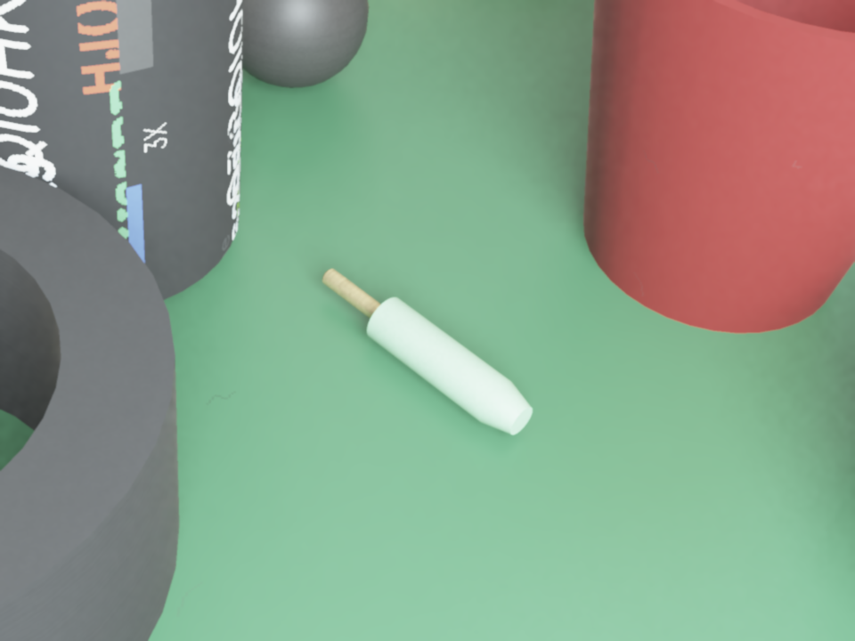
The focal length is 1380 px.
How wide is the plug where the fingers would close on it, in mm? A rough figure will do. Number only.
10

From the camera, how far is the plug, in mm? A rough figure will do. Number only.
291

